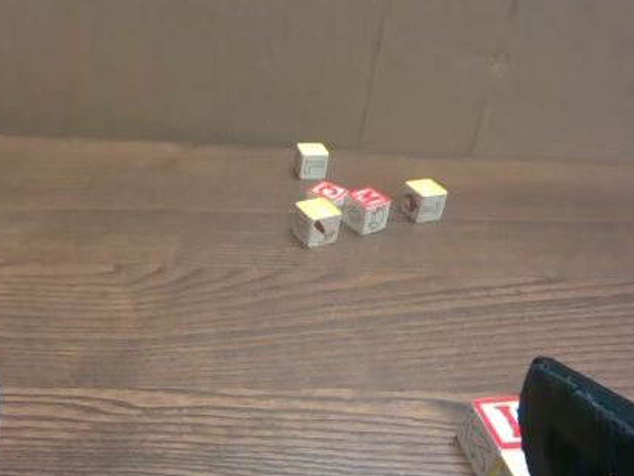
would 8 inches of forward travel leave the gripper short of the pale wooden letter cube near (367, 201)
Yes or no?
yes
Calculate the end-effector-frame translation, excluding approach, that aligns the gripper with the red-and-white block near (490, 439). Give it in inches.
4.7 inches to the right, 5.5 inches down
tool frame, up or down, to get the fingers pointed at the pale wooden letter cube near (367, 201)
down
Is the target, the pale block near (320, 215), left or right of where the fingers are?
right
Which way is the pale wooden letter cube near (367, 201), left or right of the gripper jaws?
right
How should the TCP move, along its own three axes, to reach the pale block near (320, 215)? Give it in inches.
2.3 inches to the right, 4.7 inches down, 12.1 inches forward
